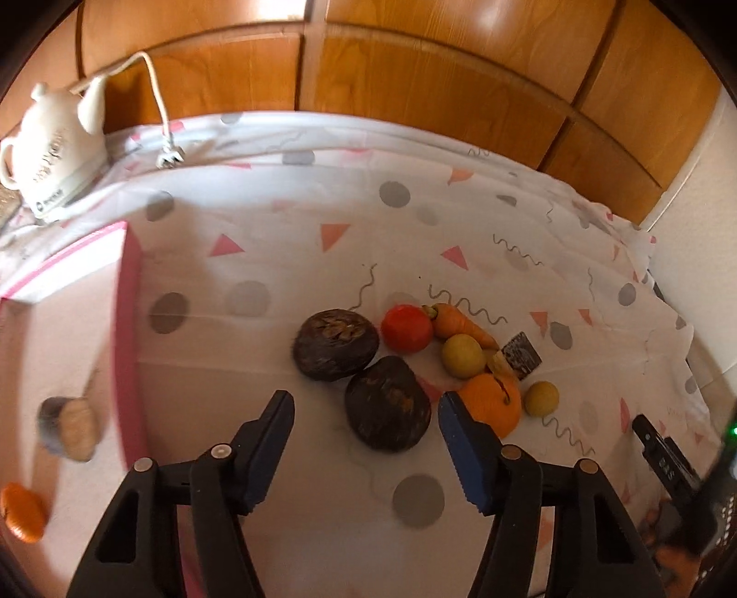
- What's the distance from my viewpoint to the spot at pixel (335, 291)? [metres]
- 0.186 metres
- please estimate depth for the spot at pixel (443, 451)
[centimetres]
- 14.1 centimetres
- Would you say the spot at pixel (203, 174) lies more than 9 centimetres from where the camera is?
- yes
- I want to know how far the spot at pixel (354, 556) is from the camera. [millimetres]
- 102 millimetres
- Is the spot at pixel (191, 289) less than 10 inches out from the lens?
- yes
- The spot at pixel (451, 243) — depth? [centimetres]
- 23.7 centimetres
